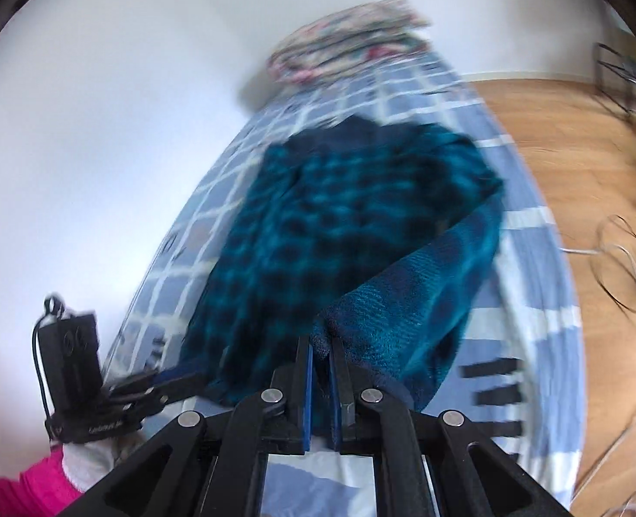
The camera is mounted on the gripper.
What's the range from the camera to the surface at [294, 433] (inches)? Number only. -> 2.5
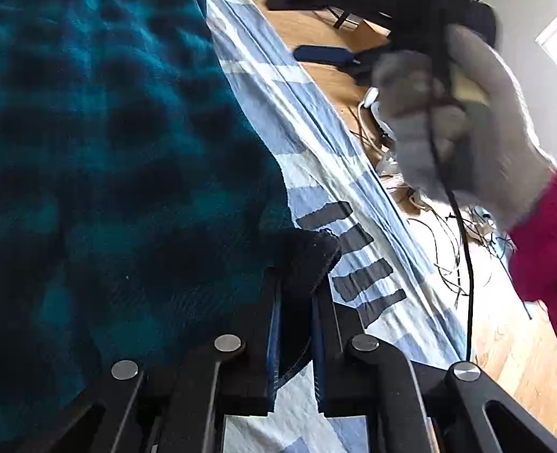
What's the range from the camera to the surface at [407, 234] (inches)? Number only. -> 13.1
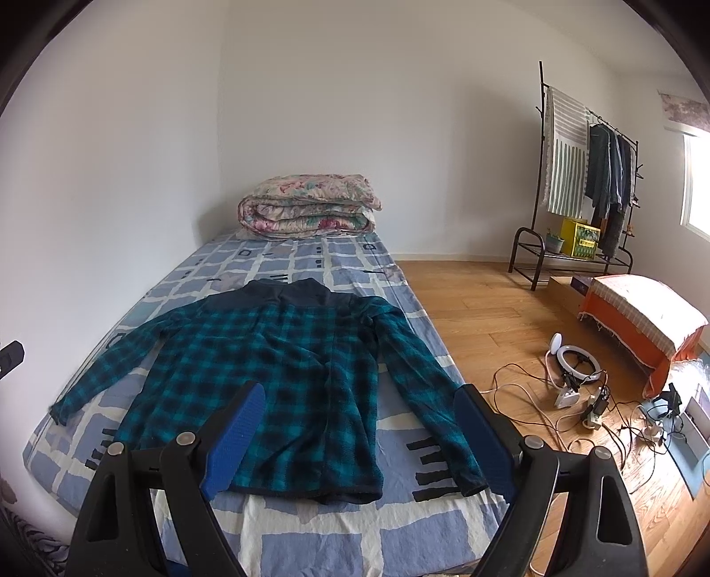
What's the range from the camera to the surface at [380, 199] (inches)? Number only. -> 68.7
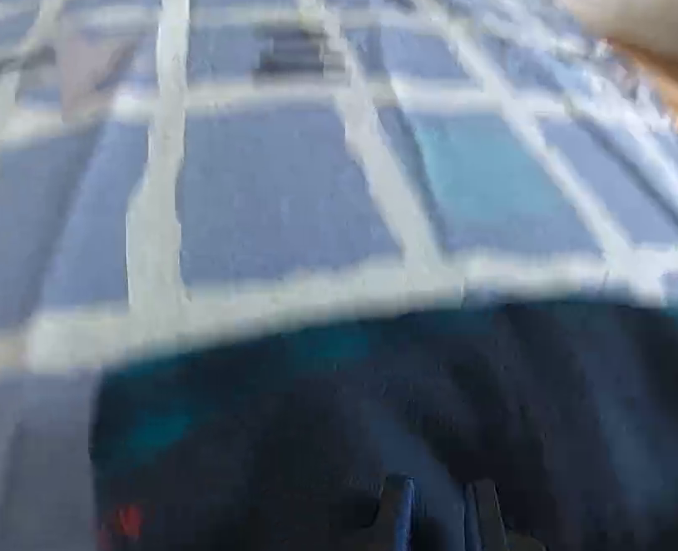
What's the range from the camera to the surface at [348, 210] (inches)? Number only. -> 12.2
